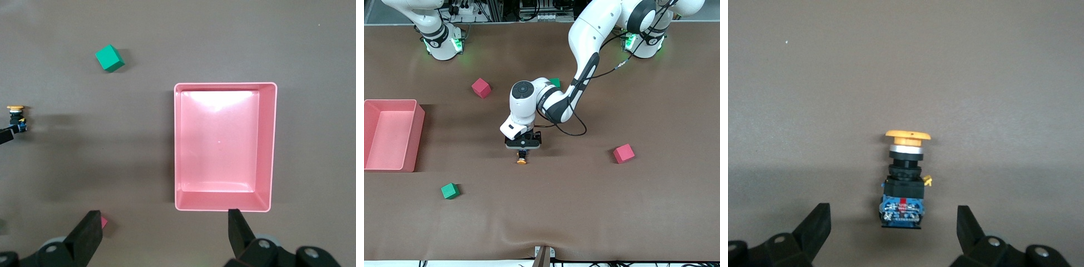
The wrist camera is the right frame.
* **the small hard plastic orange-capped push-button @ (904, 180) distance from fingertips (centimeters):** 2.9
